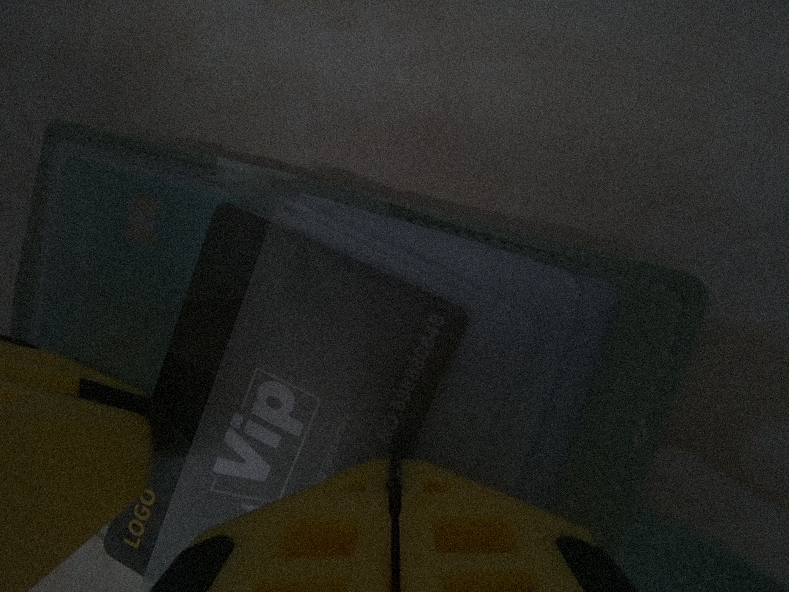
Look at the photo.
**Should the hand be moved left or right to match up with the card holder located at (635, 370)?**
right

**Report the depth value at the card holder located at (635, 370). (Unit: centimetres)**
8.3 centimetres

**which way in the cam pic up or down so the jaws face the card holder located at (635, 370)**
up

